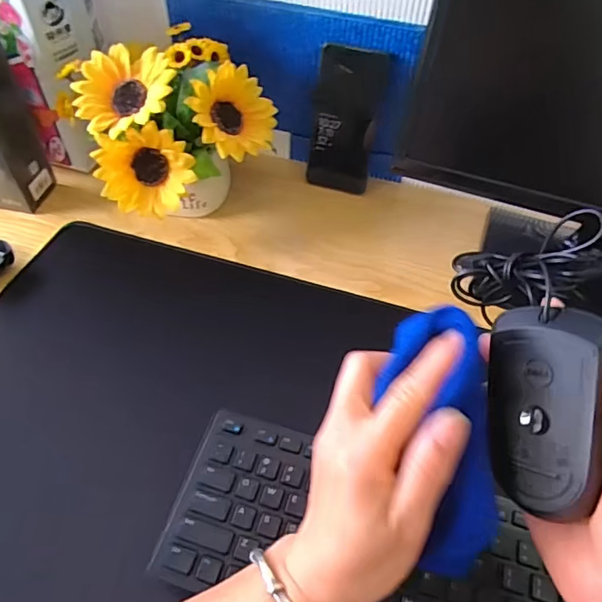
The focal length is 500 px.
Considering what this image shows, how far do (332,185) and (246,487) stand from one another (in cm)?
39.2

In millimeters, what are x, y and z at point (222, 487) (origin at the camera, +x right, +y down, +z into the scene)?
(-58, 137, 370)

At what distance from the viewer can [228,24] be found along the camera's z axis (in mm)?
565

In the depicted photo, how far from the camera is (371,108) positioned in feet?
1.883

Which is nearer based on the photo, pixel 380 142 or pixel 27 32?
pixel 27 32

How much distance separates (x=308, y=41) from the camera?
1.812ft

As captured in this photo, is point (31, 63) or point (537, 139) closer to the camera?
point (31, 63)

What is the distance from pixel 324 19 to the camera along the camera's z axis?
1.752ft

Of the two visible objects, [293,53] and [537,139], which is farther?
[537,139]

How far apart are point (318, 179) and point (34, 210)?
1.098ft

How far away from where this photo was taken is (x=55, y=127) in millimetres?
588

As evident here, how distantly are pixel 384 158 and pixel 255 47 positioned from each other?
0.641ft

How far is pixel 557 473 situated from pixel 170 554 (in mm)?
251

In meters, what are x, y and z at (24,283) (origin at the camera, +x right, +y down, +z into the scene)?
(-0.281, -0.018, 0.512)

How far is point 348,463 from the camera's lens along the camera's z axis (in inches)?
9.80

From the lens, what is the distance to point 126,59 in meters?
0.480

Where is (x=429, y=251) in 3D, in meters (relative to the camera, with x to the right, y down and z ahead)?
(0.146, -0.057, 0.572)

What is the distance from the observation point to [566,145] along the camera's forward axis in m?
0.784

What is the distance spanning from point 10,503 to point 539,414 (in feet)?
1.560

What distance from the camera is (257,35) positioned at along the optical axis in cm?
56.4

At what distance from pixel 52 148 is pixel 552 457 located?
2.008 feet

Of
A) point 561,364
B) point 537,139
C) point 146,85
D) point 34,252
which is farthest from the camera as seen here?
point 537,139

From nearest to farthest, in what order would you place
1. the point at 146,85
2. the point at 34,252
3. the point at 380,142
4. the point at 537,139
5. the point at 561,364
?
the point at 561,364
the point at 146,85
the point at 34,252
the point at 380,142
the point at 537,139
